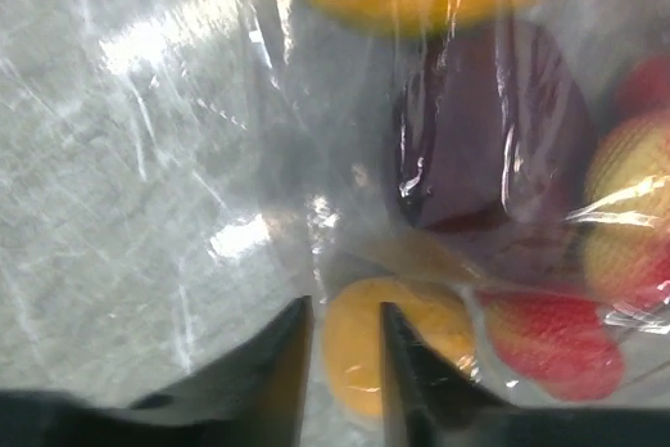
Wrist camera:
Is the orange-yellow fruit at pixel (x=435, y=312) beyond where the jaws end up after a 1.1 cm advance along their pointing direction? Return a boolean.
true
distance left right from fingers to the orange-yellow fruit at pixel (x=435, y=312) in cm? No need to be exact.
right: 3 cm
